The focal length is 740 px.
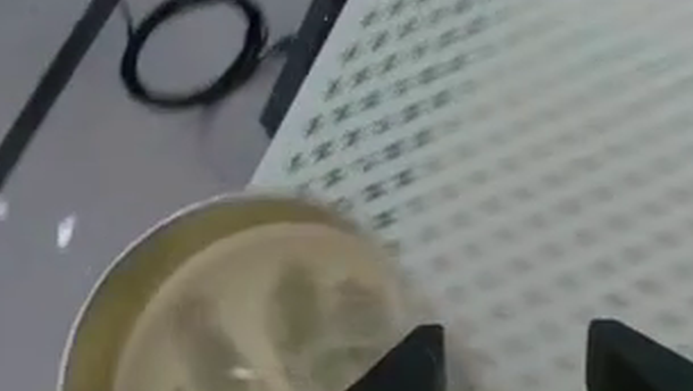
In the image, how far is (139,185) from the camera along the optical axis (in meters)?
1.43

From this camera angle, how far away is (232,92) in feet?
4.77

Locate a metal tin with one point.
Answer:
(237, 369)

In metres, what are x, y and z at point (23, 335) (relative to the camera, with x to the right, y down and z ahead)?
(-0.568, 0.250, 1.381)

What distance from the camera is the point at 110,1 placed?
164.5 centimetres

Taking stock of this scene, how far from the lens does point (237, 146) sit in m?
1.40

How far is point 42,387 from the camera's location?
1.33 metres

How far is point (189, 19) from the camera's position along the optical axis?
1539 millimetres

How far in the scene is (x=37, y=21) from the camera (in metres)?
1.69

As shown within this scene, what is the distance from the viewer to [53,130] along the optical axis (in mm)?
1548

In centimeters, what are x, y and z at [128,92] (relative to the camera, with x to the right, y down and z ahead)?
(-42.3, -20.3, 152.5)
